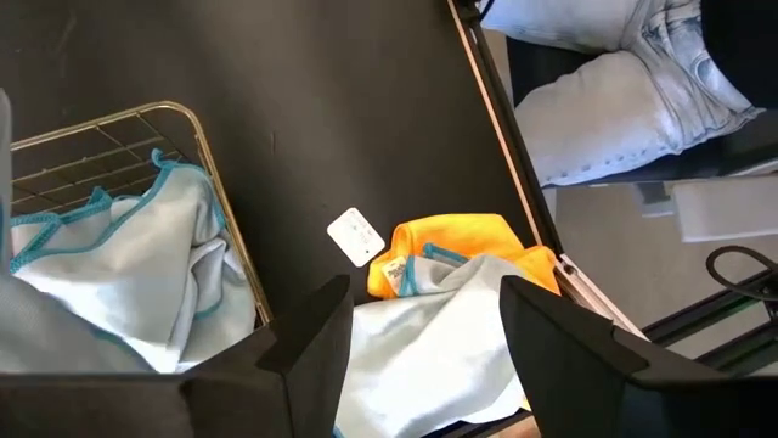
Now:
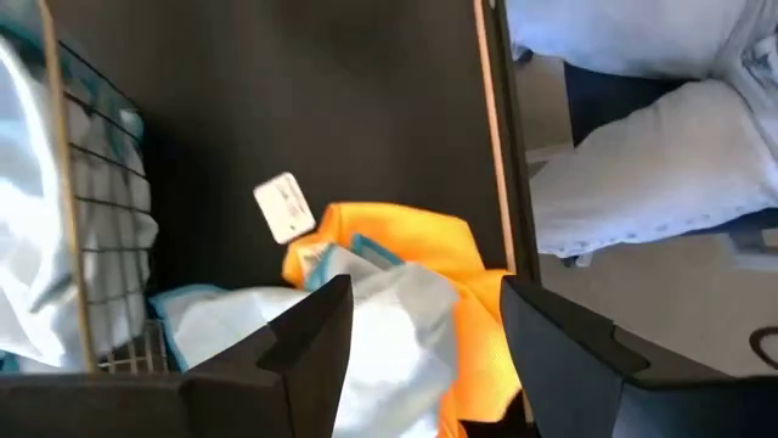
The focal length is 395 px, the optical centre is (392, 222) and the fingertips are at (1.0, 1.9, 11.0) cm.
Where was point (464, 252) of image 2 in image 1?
[506, 239]
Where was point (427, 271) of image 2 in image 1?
[495, 258]
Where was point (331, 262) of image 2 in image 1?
[415, 270]
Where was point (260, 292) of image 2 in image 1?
[360, 310]
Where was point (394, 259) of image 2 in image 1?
[456, 257]
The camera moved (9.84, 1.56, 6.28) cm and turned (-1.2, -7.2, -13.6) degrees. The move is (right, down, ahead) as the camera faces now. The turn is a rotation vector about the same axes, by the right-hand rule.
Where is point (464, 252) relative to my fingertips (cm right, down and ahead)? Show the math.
In image 1: (506, 239)
Lens distortion: small
Corrected for the turn = (506, 239) rotated by (1.2, 7.2, 13.6) degrees = (555, 265)
Disparity in x = 555 - 464 = 91 px
Pixels from centre = 555 - 392 = 163 px
Depth = (focal length × move right - pixels from centre × move ahead) / disparity = (395 × 9.84 - 163 × 6.28) / 91 = (3886.8 - 1023.64) / 91 = 2863.16 / 91 = 31.5 cm
Right of the camera = (x - centre x) × depth / focal length = (464 - 392) × 31.5 / 395 = 5.7 cm
Down from the camera = (y - centre y) × depth / focal length = (252 - 222) × 31.5 / 395 = 2.4 cm
From the fingertips = (right, down, depth) - fingertips = (5.7, 2.4, 31.5) - (1.0, 1.9, 11.0) = (4.7, 0.5, 20.5) cm
Would the fingertips close on that exact spot? no
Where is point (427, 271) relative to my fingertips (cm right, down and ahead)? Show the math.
In image 1: (495, 258)
Lens distortion: small
Corrected for the turn = (495, 258) rotated by (1.2, 7.2, 13.6) degrees = (538, 281)
Disparity in x = 538 - 427 = 111 px
Pixels from centre = 538 - 392 = 146 px
Depth = (focal length × move right - pixels from centre × move ahead) / disparity = (395 × 9.84 - 146 × 6.28) / 111 = (3886.8 - 916.88) / 111 = 2969.92 / 111 = 26.8 cm
Right of the camera = (x - centre x) × depth / focal length = (427 - 392) × 26.8 / 395 = 2.4 cm
Down from the camera = (y - centre y) × depth / focal length = (271 - 222) × 26.8 / 395 = 3.3 cm
From the fingertips = (right, down, depth) - fingertips = (2.4, 3.3, 26.8) - (1.0, 1.9, 11.0) = (1.4, 1.4, 15.8) cm
Would the fingertips close on that exact spot? no
